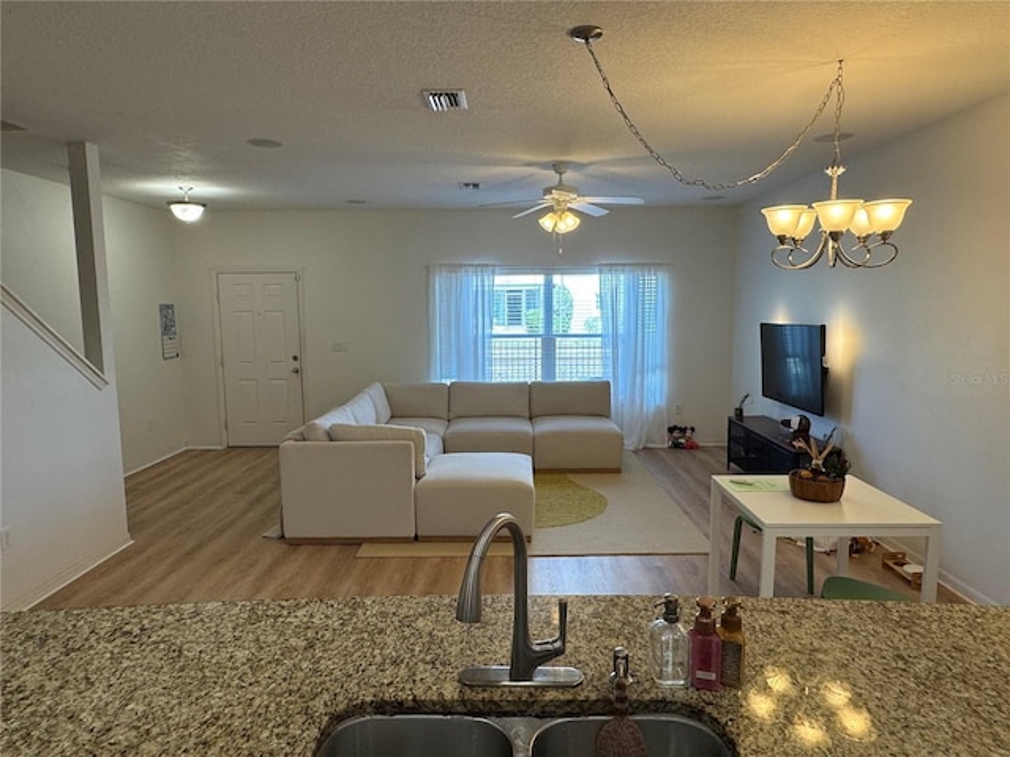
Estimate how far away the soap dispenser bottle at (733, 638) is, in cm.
116.5
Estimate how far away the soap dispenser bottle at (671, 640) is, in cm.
119.5
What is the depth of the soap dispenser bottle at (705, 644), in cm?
116.6
